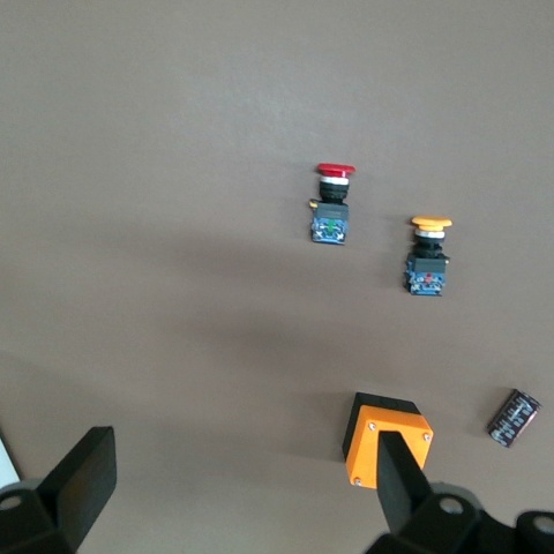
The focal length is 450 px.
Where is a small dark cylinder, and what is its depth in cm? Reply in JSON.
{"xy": [514, 417], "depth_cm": 50.2}
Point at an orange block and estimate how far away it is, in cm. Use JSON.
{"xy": [366, 448], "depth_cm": 46.2}
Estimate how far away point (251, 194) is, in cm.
46.3
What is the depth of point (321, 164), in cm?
44.3
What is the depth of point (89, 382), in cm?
50.5
